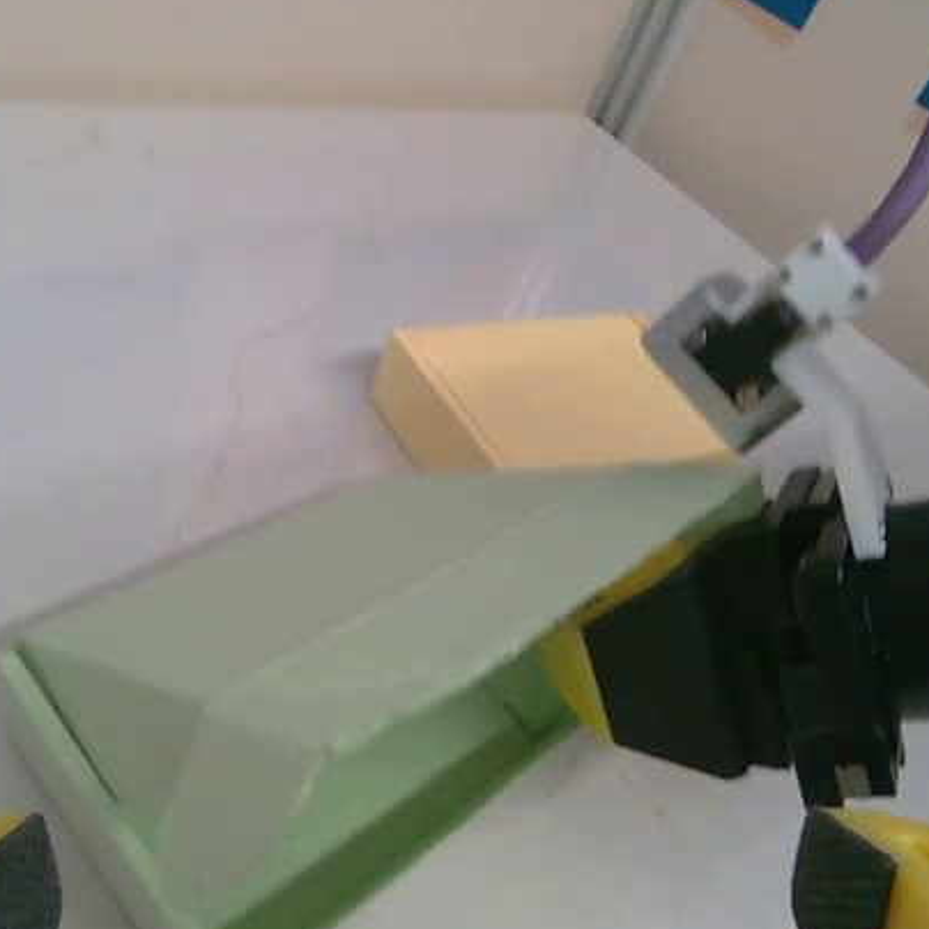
How far does the arm still need to advance before the fingertips are even with the green paper box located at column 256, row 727? -> 5.7cm.
Give the lateral move that would center the gripper on the green paper box. -> Left 2.9cm.
